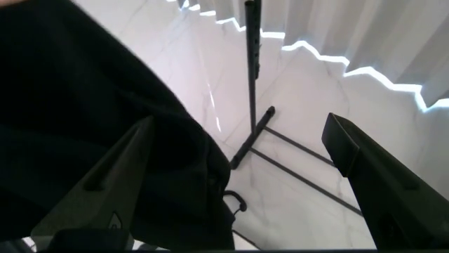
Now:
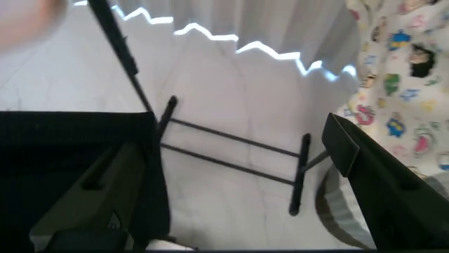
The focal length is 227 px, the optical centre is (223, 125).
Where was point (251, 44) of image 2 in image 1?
[362, 69]
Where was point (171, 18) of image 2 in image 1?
[283, 34]
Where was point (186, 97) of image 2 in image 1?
[284, 110]
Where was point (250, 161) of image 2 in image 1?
[340, 190]
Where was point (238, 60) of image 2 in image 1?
[345, 83]
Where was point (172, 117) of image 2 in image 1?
[267, 125]
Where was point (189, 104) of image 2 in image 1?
[285, 117]
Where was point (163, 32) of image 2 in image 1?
[272, 46]
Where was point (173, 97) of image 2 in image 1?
[272, 107]
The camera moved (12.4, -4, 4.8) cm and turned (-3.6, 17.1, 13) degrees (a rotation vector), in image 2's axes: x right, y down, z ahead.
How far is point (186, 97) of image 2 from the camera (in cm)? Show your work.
Match in image 1: (284, 110)
Lens distortion: small
Corrected for the turn = (284, 110) rotated by (3.6, -17.1, -13) degrees = (209, 91)
Shift in x = 209 - 186 = 23 px
Pixels from centre = 209 - 223 = -14 px
Depth = (focal length * move right - pixels from centre * move ahead) / shift = (227 * 12.4 - (-14) * 4.8) / 23 = (2814.8 - (-67.2)) / 23 = 2882 / 23 = 125.3 cm
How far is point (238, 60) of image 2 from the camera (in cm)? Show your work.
Match in image 1: (345, 83)
Lens distortion: small
Corrected for the turn = (345, 83) rotated by (3.6, -17.1, -13) degrees = (257, 56)
Shift in x = 257 - 238 = 19 px
Pixels from centre = 257 - 223 = 34 px
Depth = (focal length * move right - pixels from centre * move ahead) / shift = (227 * 12.4 - 34 * 4.8) / 19 = (2814.8 - 163.2) / 19 = 2651.6 / 19 = 139.6 cm
